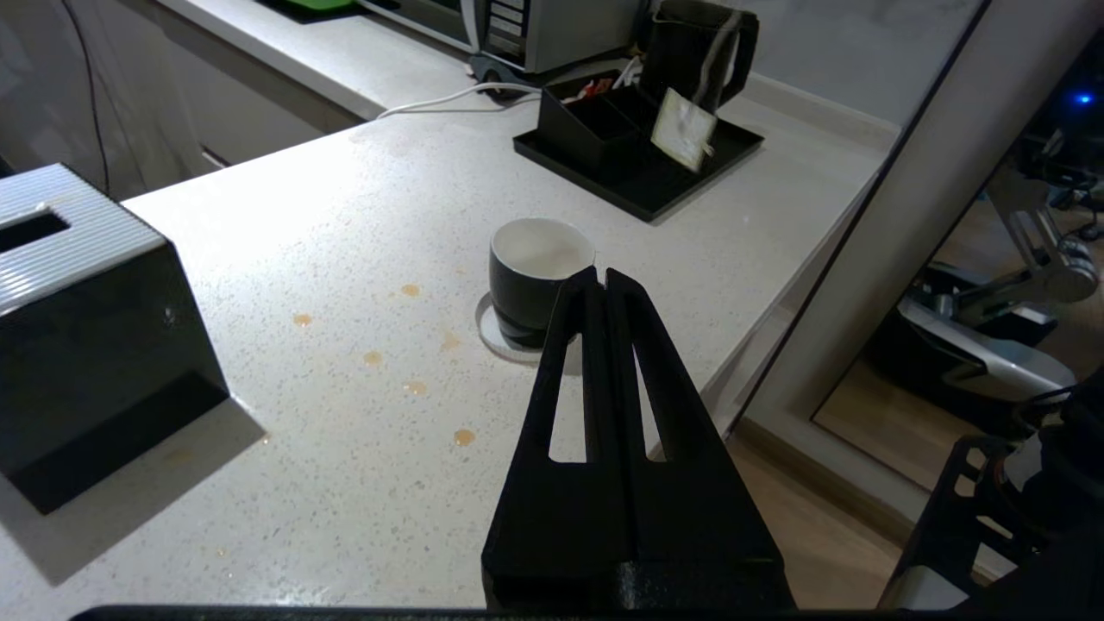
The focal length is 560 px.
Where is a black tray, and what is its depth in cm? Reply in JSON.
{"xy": [661, 184], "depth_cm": 78.4}
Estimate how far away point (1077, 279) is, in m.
1.516
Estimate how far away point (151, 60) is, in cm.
144.5
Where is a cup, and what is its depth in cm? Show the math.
Position in the image: (542, 251)
Endpoints: (498, 321), (560, 221)
Apparent span = √((560 - 498)² + (321 - 221)²) = 118 px
True span ≈ 10.8 cm
Depth = focal length × true span / apparent span = 560 × 10.8 / 118 = 51.3 cm
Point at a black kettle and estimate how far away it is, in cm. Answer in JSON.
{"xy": [676, 72], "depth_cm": 79.2}
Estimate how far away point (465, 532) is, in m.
0.400
